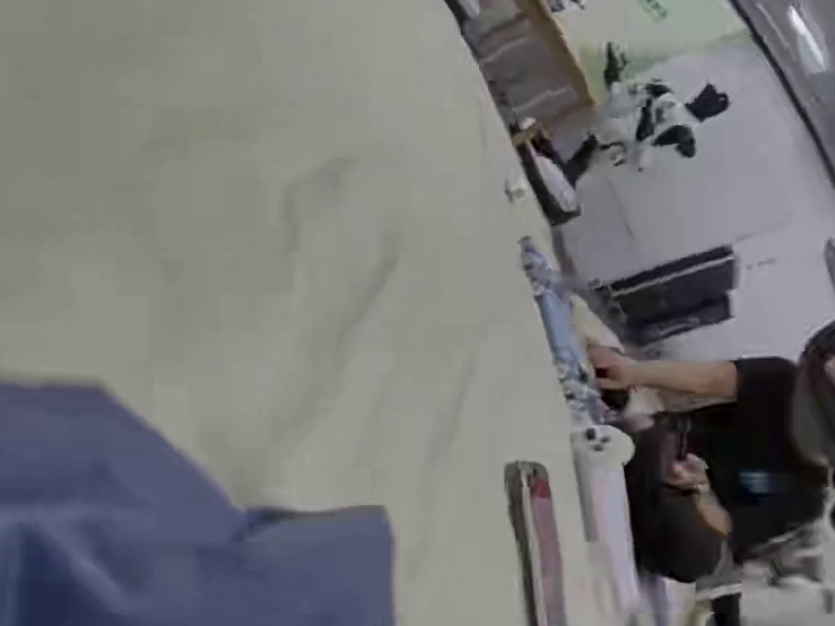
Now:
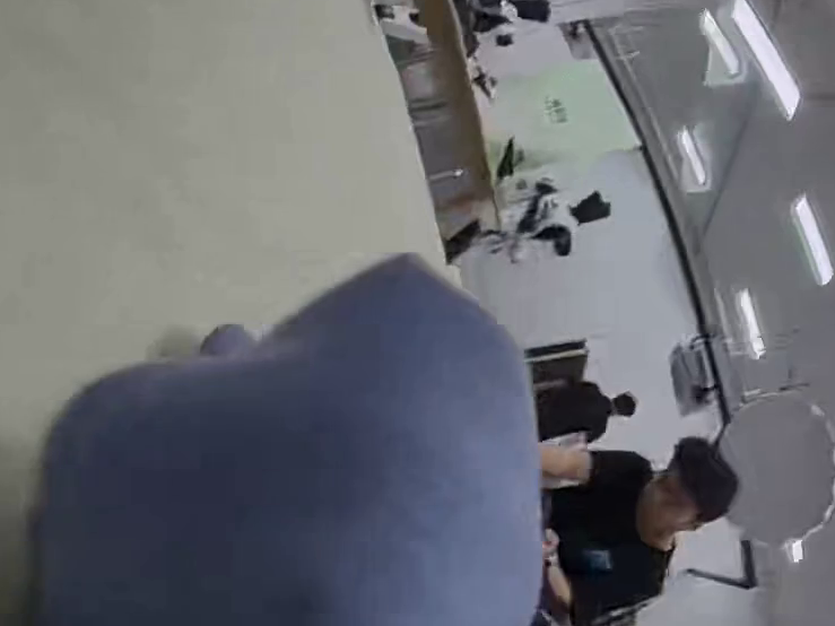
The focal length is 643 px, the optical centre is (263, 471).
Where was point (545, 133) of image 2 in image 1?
[647, 33]
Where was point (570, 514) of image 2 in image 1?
[713, 437]
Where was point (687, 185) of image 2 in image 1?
[807, 65]
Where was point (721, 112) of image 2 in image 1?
out of view
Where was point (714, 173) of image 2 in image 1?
[831, 48]
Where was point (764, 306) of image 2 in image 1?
out of view
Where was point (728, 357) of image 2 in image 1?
out of view
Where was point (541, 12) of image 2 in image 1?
out of view
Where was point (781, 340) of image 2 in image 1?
out of view
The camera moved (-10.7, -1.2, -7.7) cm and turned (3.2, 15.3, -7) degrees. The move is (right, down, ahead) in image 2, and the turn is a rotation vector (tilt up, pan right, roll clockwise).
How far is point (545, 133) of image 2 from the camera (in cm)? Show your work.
Match in image 1: (647, 33)
Lens distortion: too large to triangulate
Depth by eye ≈ 433.6 cm
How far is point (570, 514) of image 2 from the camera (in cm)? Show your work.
Match in image 1: (713, 437)
Lens distortion: too large to triangulate
Depth by eye ≈ 164.8 cm
